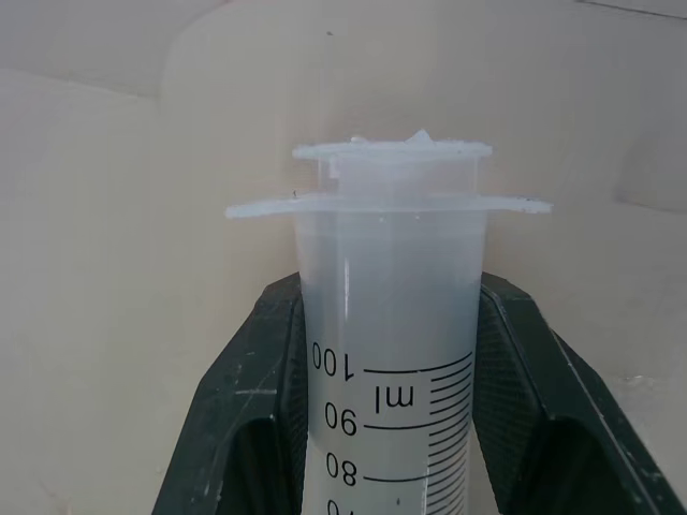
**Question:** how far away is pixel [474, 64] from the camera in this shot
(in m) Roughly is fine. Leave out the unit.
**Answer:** 0.09

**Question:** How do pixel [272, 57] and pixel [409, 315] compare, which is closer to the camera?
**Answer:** pixel [409, 315]

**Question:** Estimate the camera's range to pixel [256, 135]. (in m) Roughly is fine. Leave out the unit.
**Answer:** 0.10

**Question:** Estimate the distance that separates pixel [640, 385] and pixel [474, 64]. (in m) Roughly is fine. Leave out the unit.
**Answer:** 0.08

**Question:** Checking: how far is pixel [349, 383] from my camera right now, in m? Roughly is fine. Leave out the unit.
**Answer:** 0.08

